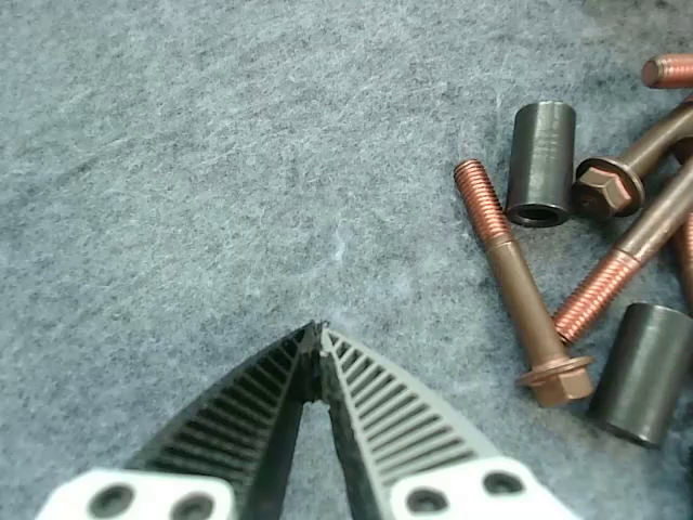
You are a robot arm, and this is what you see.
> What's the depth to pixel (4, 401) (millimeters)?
That's 148 millimeters.
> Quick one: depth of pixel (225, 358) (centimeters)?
14.6 centimeters from the camera.
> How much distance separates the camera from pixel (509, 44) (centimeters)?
The camera is 16.7 centimeters from pixel (509, 44).
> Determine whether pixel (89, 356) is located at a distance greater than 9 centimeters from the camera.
yes
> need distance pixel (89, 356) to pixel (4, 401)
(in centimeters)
Straight line: 2.9 centimeters.
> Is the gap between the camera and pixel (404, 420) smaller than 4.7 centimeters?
no
